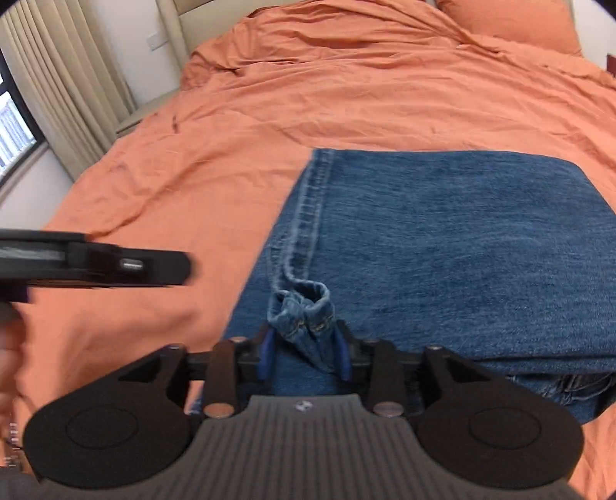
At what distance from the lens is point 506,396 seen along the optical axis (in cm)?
5.2

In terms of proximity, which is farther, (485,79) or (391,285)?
(485,79)

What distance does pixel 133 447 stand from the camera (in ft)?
0.127

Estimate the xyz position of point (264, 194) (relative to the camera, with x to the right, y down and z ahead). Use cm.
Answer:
(-4.7, -7.3, 31.4)

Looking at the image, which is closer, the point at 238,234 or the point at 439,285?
the point at 439,285

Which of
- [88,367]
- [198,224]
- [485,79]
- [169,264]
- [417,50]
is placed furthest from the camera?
[417,50]

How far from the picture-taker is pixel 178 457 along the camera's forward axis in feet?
0.131

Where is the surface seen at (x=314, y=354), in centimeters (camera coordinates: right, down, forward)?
(0.4, 4.6, 13.2)

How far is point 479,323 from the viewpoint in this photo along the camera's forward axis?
11.6cm

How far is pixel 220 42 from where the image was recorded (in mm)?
800

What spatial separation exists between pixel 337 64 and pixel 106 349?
0.704m

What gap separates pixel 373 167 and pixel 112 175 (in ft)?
1.715

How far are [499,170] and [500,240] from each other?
3.26 inches

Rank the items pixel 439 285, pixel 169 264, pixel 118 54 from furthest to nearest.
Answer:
pixel 118 54
pixel 439 285
pixel 169 264

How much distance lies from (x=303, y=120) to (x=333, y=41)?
509mm

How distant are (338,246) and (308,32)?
32.56 inches

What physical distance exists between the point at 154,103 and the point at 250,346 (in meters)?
1.641

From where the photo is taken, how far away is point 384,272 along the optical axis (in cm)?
15.5

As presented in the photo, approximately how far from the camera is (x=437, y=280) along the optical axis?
5.51 inches

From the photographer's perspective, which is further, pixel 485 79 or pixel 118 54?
pixel 118 54

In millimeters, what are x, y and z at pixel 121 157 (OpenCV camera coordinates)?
(-421, -230, 520)

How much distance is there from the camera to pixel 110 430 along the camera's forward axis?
1.63 inches

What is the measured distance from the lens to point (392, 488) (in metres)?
0.034
